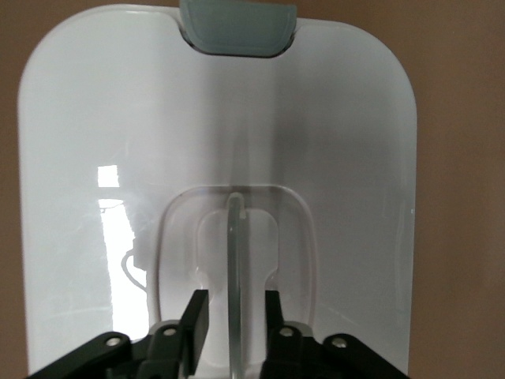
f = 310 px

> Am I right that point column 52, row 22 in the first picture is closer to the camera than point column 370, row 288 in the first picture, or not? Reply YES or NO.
NO
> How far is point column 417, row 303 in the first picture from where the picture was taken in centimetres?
35.3 cm
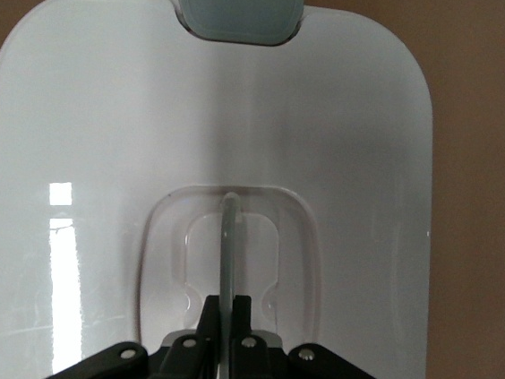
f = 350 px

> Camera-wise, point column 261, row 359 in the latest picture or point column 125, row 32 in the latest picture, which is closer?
Point column 261, row 359 in the latest picture
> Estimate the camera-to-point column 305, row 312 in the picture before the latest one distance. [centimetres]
20.2 cm
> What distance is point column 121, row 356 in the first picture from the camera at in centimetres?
10.6 cm
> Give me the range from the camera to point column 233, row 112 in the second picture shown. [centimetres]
22.5 cm
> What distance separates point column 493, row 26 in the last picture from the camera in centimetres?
36.3 cm
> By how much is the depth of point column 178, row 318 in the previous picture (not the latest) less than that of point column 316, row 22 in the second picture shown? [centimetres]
4.8 cm
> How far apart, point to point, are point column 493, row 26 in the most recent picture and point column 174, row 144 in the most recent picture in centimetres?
36.5 cm
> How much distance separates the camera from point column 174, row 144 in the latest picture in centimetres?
21.9 cm
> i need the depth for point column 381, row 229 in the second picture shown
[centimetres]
24.4 cm
